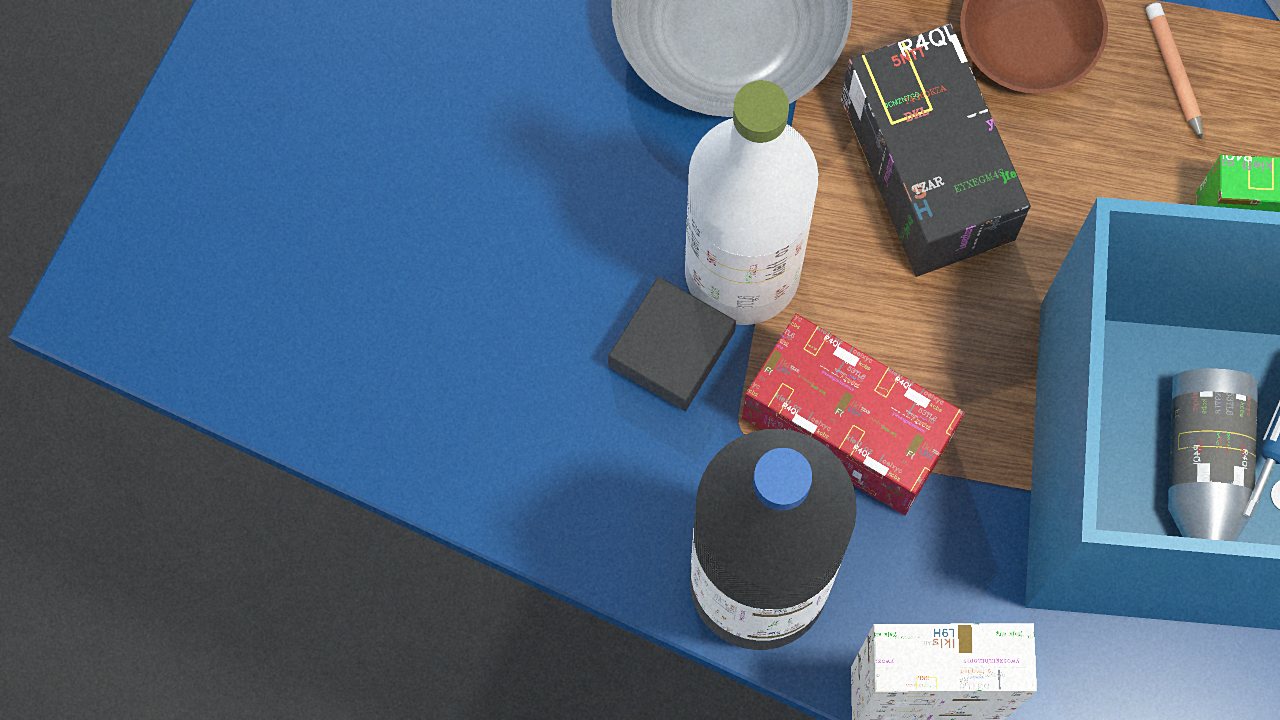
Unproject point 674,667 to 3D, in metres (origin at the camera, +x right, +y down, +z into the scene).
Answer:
(0.031, 0.281, 2.314)

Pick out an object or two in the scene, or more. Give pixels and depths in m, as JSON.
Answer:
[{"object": "box", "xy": [671, 343], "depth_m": 1.623}, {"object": "bottle", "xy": [1212, 452], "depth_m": 1.573}]

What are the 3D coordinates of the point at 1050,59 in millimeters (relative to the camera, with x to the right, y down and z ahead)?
(275, -201, 1696)

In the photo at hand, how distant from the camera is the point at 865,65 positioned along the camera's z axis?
162.1 cm

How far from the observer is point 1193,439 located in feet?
5.186

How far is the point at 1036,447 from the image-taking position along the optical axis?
161.5cm

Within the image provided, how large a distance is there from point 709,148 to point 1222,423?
1.241ft

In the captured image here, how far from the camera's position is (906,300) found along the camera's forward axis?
165.7 centimetres

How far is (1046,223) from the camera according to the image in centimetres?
167.0

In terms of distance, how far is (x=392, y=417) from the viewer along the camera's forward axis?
164.0cm

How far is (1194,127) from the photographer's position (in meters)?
1.680

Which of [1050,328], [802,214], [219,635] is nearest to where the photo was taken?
[802,214]

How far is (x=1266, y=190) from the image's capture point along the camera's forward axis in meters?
1.595

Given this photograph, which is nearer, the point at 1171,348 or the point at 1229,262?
the point at 1229,262

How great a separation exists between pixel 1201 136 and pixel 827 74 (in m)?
0.251

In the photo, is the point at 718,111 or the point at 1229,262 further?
the point at 718,111

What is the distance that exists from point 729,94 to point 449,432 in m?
0.292

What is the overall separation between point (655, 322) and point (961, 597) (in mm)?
262
